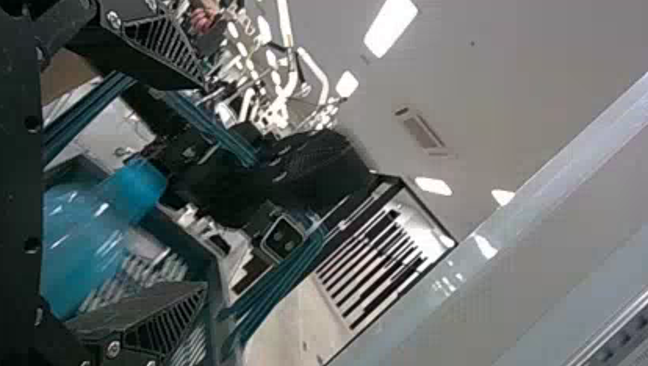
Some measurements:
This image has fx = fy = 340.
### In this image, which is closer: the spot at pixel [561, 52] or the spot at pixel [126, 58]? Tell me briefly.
It looks like the spot at pixel [126, 58] is nearer.

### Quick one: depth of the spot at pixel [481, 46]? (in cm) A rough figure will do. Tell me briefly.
It's roughly 277 cm from the lens.

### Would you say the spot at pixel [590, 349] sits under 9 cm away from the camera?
Nope.

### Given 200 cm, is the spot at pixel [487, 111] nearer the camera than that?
Nope.

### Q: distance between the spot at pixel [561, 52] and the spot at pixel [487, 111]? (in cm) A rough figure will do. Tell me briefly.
Straight line: 89 cm.

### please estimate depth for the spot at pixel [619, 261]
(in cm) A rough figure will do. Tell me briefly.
I'd estimate 20 cm.

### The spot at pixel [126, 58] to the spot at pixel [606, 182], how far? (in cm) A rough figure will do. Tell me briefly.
They're about 26 cm apart.

